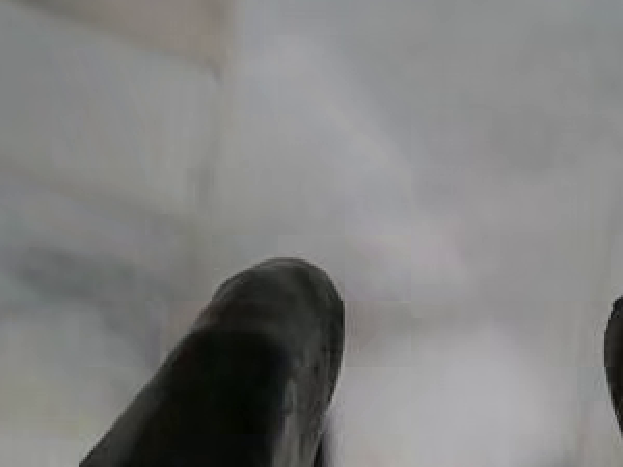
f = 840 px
distance from camera to the spot at (59, 289)?
(1) 301 millimeters
(2) 652 millimeters
Answer: (2) 652 millimeters
What is the direct line distance between the glossy tiled floor at (578, 19) and the spot at (59, 289)?
(1) 208 millimeters
(2) 455 millimeters
Answer: (2) 455 millimeters
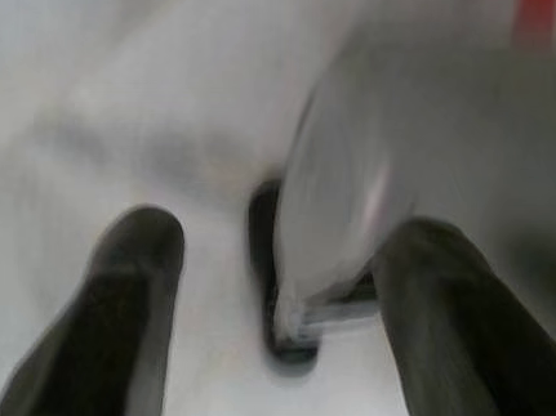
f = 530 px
distance from camera to the spot at (208, 329)?
(1) 1191 millimeters
(2) 559 millimeters
(3) 2536 millimeters
(4) 263 millimeters
Answer: (2) 559 millimeters
What is the direct line distance between the spot at (243, 241) and the spot at (219, 119)?
(1) 134 millimeters
(2) 70 millimeters
Answer: (1) 134 millimeters
